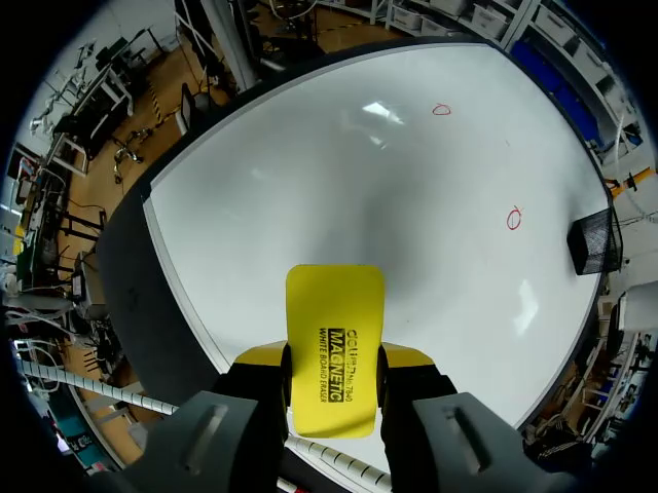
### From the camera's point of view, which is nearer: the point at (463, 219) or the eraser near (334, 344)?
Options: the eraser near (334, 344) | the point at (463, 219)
the eraser near (334, 344)

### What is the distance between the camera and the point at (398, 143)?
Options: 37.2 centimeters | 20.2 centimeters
20.2 centimeters

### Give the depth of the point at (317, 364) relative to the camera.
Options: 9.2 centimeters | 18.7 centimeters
9.2 centimeters

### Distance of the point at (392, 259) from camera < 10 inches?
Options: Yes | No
Yes

